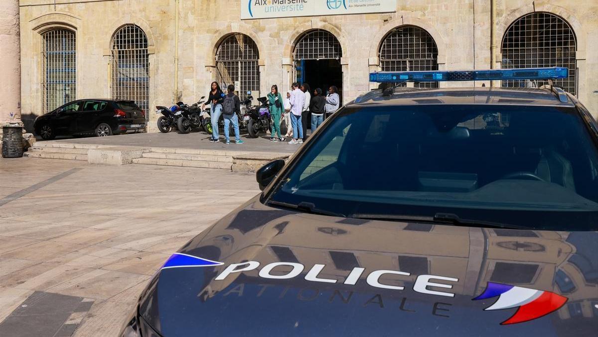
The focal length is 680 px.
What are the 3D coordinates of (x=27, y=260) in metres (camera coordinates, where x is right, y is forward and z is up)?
(-2.49, 6.19, -0.84)

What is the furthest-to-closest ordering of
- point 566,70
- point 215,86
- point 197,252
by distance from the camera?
point 215,86, point 566,70, point 197,252

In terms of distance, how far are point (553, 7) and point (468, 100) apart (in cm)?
1734

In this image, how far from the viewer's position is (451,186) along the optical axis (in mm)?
3033

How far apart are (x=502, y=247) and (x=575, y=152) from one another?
0.99m

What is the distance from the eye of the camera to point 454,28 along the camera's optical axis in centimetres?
2006

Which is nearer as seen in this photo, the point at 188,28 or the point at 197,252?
the point at 197,252

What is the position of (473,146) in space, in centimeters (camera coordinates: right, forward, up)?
(82, 316, 10)

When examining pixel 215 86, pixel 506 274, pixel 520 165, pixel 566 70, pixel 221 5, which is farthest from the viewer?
pixel 221 5

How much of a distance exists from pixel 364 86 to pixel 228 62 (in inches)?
197

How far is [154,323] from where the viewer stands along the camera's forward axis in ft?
6.77

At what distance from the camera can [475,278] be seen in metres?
2.04

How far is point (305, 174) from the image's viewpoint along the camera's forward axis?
10.7 ft

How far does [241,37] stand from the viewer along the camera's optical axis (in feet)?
74.6

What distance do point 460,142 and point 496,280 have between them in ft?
4.14

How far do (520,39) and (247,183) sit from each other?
37.3ft

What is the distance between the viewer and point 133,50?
2402cm

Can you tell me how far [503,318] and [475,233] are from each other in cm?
68

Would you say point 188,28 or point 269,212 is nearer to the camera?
point 269,212

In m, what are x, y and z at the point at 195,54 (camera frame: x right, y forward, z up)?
(-3.54, 23.02, 3.87)

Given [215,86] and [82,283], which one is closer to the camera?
[82,283]

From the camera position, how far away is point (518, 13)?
19.4 metres

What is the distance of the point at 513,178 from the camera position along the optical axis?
3037mm
